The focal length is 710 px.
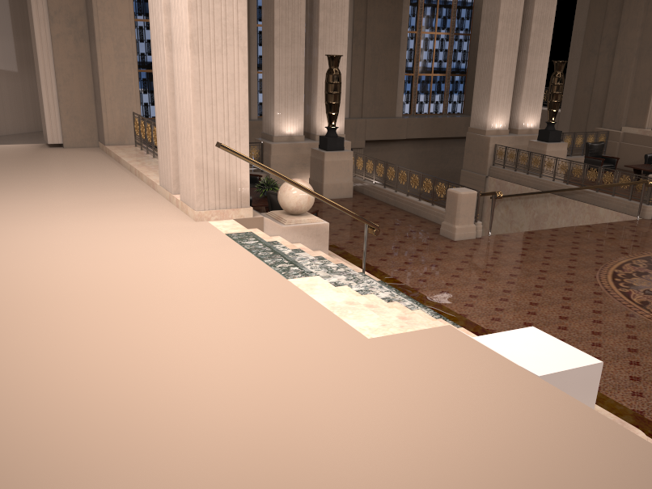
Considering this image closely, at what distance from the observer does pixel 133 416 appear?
4.17m

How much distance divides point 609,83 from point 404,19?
697cm

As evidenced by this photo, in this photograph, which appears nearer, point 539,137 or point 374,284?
point 374,284

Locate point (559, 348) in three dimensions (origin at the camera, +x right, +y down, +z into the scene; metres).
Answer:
(1.91, 0.85, 5.75)

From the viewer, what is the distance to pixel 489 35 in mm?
18226

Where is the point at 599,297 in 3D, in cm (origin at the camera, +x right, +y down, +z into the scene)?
(370, 71, 958)

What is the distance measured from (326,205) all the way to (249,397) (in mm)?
10249

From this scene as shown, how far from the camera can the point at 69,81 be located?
45.7 feet

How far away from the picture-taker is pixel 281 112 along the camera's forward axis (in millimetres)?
15960

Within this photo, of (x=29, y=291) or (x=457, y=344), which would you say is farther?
(x=29, y=291)

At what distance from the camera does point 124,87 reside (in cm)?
1371

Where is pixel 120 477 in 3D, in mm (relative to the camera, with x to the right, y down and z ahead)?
(-1058, 1193, 3557)

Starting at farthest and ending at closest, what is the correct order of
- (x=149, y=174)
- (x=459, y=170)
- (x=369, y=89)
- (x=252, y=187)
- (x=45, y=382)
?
(x=459, y=170), (x=369, y=89), (x=252, y=187), (x=149, y=174), (x=45, y=382)

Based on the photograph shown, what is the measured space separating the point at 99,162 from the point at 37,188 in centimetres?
235

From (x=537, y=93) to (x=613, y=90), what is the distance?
3266 mm

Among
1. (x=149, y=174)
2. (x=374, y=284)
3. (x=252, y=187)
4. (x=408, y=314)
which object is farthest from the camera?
(x=252, y=187)

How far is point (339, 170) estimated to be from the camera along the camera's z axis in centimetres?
1511

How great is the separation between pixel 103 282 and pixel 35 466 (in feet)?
10.1

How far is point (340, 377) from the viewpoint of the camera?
477cm

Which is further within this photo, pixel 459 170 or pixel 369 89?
pixel 459 170

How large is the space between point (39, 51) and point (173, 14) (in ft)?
19.7

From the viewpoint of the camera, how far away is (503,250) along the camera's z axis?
11.7 m

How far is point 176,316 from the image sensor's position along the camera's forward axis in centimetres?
578
